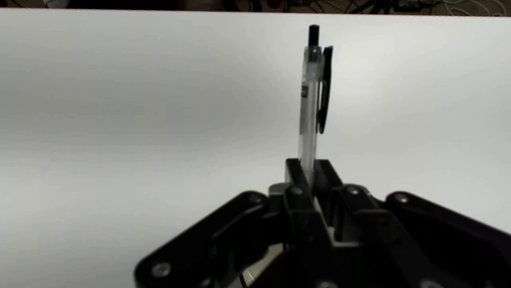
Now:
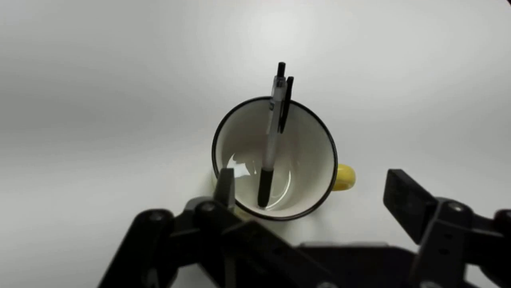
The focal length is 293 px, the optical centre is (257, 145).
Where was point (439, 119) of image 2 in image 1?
hidden
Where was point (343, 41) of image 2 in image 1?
[407, 132]
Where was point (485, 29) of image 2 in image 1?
out of view
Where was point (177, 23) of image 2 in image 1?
[249, 82]
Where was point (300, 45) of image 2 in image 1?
[360, 126]
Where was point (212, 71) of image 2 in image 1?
[268, 134]
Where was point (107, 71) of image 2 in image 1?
[177, 113]
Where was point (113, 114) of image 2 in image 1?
[170, 153]
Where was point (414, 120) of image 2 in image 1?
hidden
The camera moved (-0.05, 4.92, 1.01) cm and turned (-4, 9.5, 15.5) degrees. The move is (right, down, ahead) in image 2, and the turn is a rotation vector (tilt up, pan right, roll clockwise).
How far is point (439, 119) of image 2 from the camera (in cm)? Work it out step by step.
In image 1: hidden, so can't triangulate
Depth ≈ 36.2 cm
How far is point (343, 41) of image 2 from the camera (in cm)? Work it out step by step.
In image 1: (407, 132)
Lens distortion: small
Corrected for the turn = (407, 132) rotated by (4, -9.5, -15.5) degrees = (341, 82)
Shift in y = 82 - 41 = 41 px
Pixels from centre = 82 - 145 = -63 px
Depth = (focal length × move down - pixels from centre × move ahead) / shift = (293 × 4.92 - (-63) × 1.01) / 41 = (1441.56 - (-63.63)) / 41 = 1505.19 / 41 = 36.7 cm
